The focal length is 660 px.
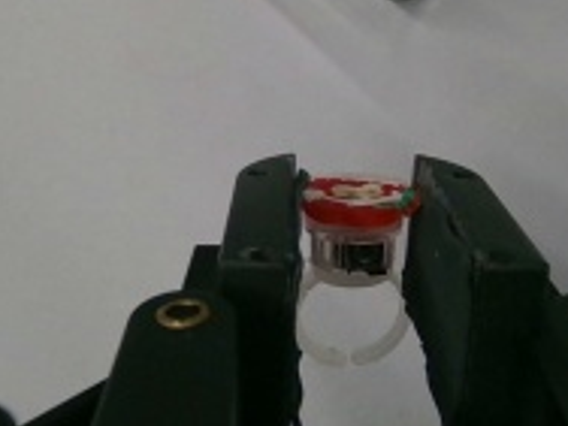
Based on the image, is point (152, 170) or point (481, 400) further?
point (152, 170)

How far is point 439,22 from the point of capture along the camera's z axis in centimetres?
17.3

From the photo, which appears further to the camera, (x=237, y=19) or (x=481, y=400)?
(x=237, y=19)

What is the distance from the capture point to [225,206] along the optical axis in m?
0.17

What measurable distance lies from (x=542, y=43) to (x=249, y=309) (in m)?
0.13

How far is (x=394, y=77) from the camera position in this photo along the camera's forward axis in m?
0.17

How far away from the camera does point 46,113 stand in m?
0.20

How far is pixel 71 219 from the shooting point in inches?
7.37

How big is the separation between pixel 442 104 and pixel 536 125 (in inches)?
0.92

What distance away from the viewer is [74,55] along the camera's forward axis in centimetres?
20.3

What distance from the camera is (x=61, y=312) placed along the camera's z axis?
0.18 metres

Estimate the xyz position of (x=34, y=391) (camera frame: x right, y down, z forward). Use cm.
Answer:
(-6.6, 4.7, 17.6)

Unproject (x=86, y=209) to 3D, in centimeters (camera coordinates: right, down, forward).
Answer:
(-5.6, -0.1, 18.7)

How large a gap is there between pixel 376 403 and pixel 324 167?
0.06 metres

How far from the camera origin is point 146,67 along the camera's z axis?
194 mm

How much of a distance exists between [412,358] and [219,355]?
0.322ft

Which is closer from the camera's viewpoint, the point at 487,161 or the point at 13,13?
the point at 487,161
